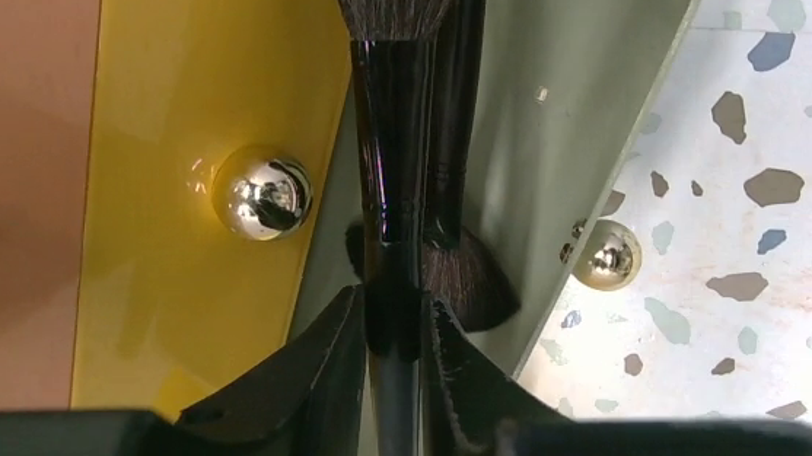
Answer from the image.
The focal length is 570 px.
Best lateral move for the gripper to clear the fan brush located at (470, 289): left.
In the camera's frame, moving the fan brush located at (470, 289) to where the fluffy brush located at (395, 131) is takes 2 cm to the left, 5 cm up and 10 cm back.
